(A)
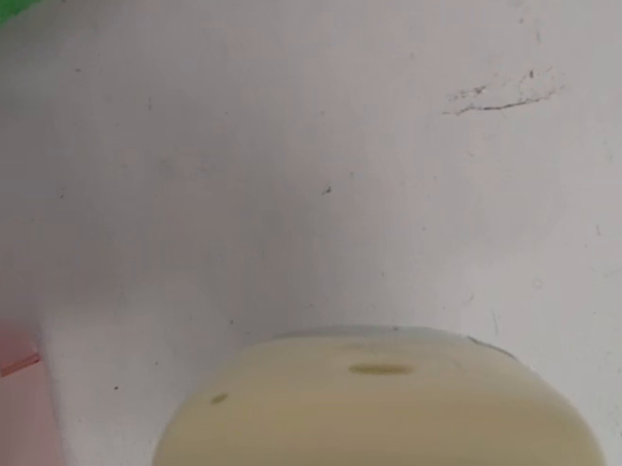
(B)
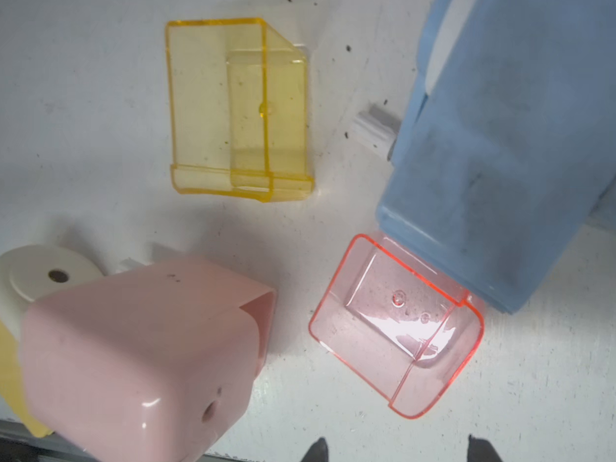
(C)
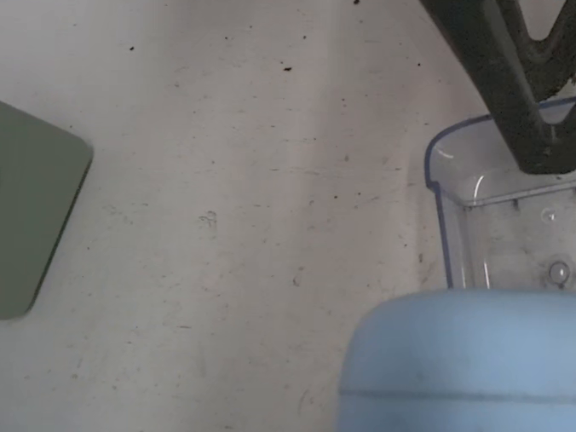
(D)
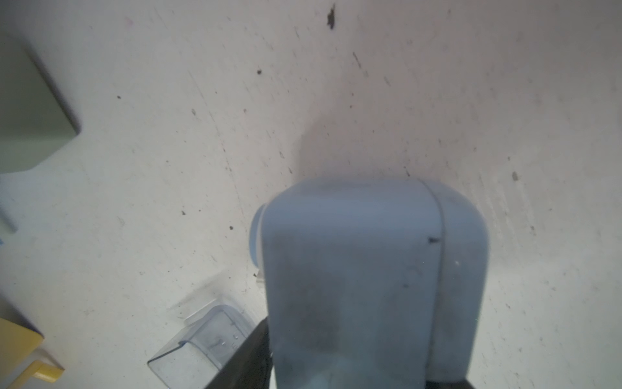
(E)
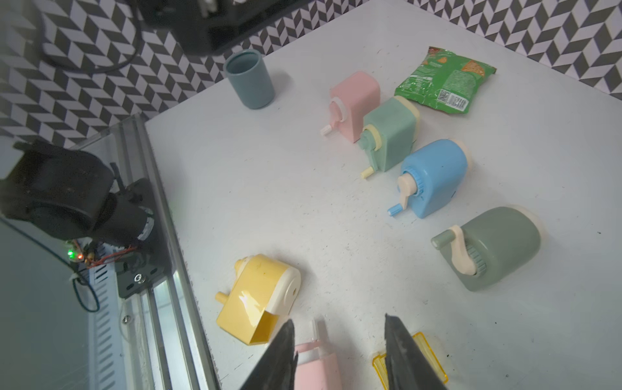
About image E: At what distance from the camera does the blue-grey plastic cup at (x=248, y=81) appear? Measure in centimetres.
Roughly 41.2 centimetres.

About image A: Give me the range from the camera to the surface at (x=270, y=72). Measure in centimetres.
Roughly 20.0 centimetres.

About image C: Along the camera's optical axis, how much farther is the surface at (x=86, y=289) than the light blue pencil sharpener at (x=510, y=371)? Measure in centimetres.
Roughly 14.9 centimetres.

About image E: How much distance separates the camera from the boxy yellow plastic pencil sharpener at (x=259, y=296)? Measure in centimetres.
Roughly 24.2 centimetres.

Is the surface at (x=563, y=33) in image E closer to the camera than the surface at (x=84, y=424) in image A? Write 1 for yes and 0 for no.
0

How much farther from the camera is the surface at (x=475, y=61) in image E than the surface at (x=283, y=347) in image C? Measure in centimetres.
21.4 centimetres.

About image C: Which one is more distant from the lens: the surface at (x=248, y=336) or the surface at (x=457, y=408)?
The surface at (x=248, y=336).

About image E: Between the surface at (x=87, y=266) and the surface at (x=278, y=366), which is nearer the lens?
The surface at (x=278, y=366).

